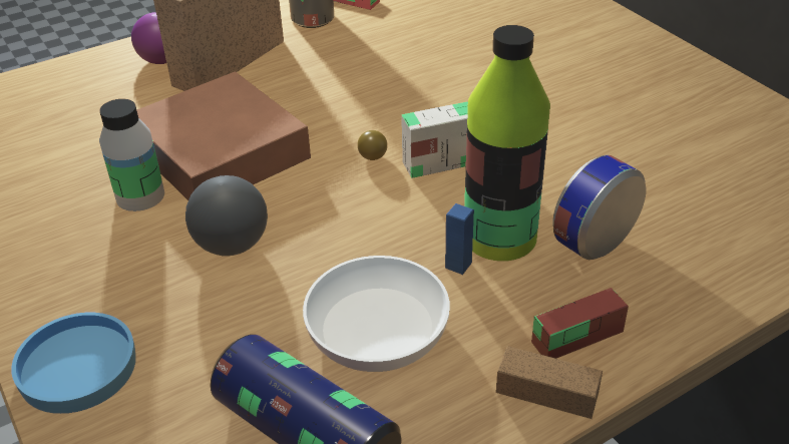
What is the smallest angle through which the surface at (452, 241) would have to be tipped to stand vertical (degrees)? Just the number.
0
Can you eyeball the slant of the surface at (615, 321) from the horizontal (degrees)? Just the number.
90
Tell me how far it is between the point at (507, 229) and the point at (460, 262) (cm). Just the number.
5
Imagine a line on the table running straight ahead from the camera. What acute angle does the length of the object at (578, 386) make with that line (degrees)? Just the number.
68
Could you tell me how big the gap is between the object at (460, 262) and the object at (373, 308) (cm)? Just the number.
3
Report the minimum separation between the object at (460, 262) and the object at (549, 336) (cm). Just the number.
9
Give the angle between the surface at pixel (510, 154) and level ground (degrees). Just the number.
90
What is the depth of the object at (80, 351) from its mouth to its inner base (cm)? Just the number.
1
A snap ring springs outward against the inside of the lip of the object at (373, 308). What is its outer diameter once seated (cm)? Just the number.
11
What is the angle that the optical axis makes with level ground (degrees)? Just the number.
41
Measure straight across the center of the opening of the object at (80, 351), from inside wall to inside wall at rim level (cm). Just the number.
8
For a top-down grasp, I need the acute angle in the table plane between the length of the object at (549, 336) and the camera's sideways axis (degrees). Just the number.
25
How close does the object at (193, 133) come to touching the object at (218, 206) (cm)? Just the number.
3
